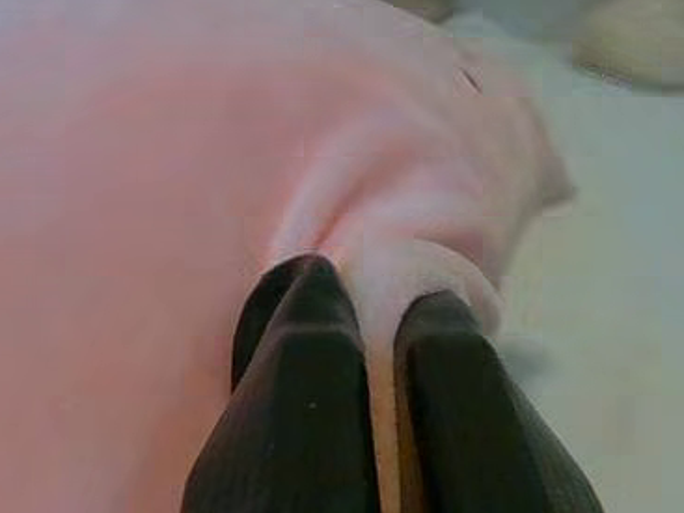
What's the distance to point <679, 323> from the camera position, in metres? About 0.507 metres.
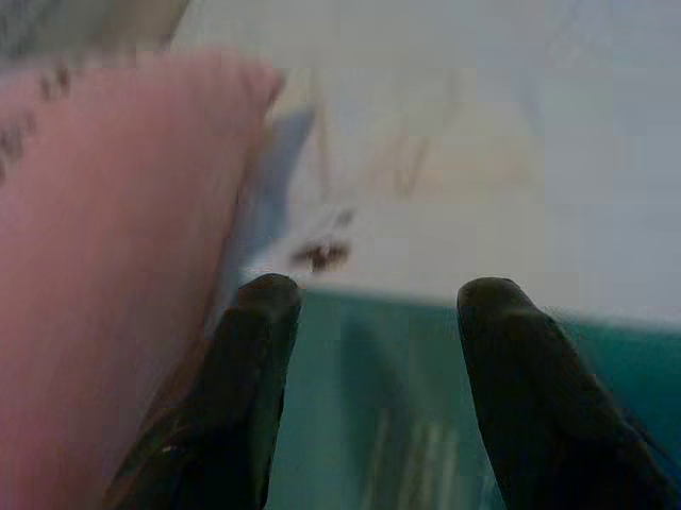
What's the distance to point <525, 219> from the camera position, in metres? About 0.168 metres.
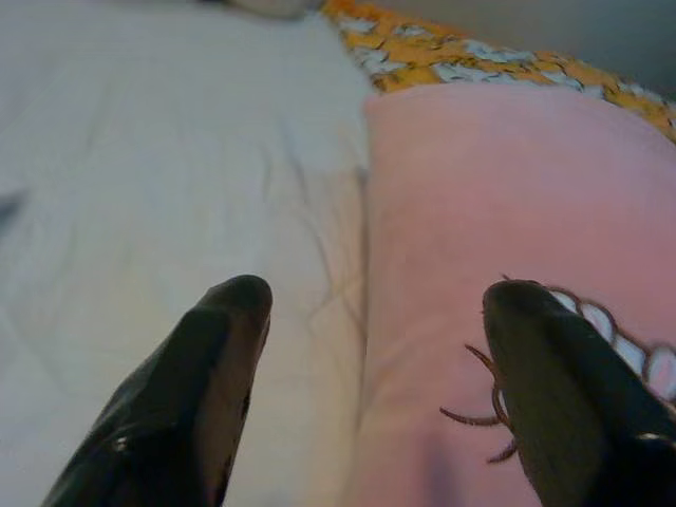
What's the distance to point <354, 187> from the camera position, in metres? About 0.478 metres.
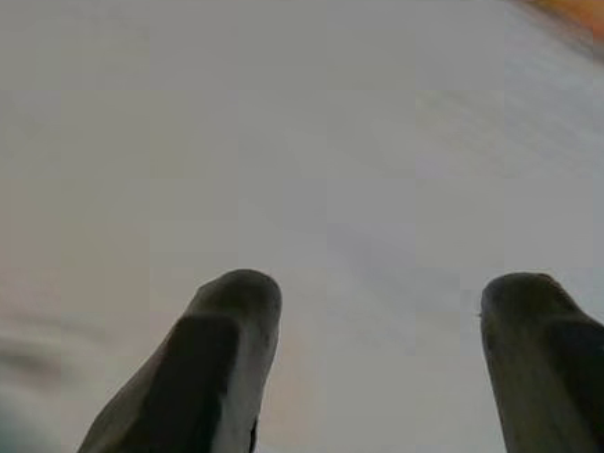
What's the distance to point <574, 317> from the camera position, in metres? About 0.079 metres.
